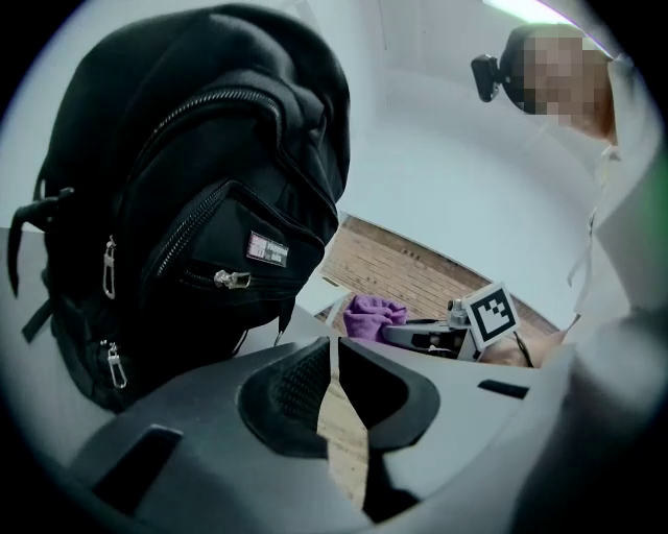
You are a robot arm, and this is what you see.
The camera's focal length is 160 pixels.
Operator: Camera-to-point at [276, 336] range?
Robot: 0.42 meters
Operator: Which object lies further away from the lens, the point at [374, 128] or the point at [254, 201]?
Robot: the point at [374, 128]
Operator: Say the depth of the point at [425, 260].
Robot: 1.42 meters
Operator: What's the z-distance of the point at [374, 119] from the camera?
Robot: 1.41 meters
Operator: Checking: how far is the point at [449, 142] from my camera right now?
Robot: 1.23 meters
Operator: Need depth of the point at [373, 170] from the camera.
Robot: 1.47 meters
